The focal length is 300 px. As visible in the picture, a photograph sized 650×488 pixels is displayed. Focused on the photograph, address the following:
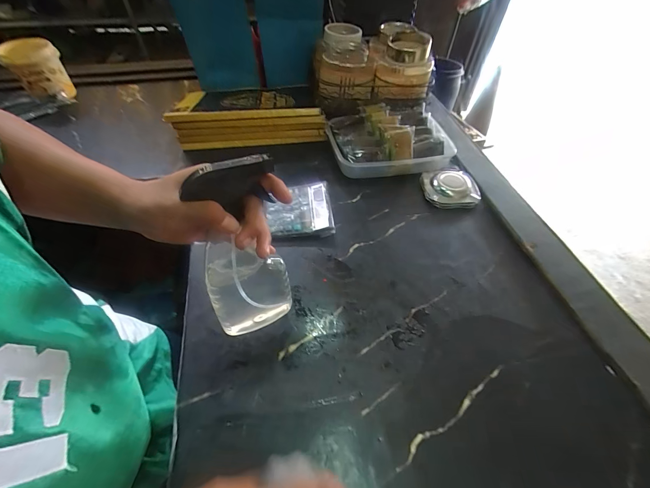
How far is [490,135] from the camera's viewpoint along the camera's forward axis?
2448 millimetres

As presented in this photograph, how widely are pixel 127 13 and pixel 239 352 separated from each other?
226.2 centimetres

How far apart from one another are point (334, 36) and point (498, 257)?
0.613 meters

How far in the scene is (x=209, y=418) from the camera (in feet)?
1.203

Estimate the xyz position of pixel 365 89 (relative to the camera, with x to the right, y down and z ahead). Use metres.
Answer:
(0.096, -0.366, 0.703)

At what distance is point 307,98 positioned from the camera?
0.783 metres

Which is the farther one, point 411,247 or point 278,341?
point 411,247

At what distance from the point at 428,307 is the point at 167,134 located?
849 millimetres

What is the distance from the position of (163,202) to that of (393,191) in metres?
0.474

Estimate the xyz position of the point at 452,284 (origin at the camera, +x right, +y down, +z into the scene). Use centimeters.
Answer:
(21.4, 6.8, 49.8)

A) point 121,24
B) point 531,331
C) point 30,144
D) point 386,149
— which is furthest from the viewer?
point 121,24

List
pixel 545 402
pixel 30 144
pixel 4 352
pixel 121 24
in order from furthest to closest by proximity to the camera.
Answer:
pixel 121 24, pixel 545 402, pixel 30 144, pixel 4 352

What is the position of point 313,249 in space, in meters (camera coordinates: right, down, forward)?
(-0.021, 0.010, 0.531)

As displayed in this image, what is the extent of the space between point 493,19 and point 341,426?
8.747 feet

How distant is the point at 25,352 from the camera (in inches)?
8.02

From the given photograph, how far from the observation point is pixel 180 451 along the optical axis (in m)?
0.342

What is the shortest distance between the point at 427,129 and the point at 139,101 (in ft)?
2.707

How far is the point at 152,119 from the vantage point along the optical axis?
2.819 feet

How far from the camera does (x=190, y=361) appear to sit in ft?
1.329

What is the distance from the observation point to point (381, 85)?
0.708m

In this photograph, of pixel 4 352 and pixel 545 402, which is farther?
pixel 545 402

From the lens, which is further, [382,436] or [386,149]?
[386,149]

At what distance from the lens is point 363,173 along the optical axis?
0.651 m
